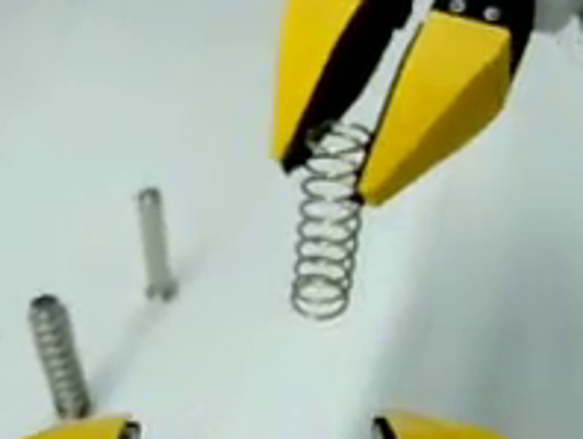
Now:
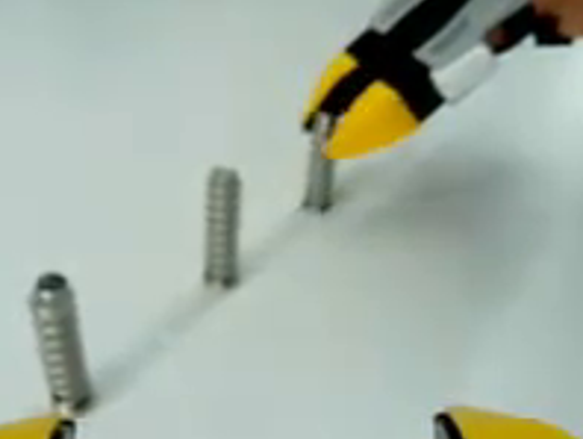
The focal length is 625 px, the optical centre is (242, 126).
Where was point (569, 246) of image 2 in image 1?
[482, 286]
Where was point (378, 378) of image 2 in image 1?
out of view
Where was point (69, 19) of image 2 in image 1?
out of view
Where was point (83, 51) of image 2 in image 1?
out of view
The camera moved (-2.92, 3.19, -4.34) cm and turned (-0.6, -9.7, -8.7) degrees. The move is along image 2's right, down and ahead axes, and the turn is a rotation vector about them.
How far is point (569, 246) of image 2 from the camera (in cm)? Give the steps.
In image 1: (482, 286)
Lens distortion: too large to triangulate
Depth ≈ 31.5 cm
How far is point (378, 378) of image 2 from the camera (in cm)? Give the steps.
In image 1: out of view, so can't triangulate
Depth ≈ 23.0 cm
